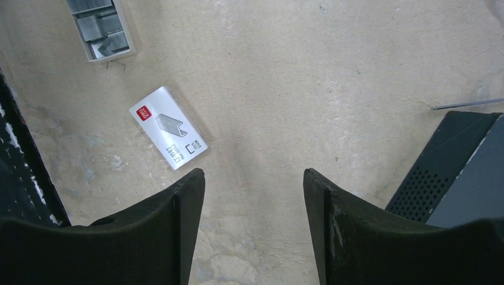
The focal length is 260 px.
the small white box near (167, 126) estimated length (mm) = 53
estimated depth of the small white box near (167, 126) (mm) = 183
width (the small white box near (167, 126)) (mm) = 30
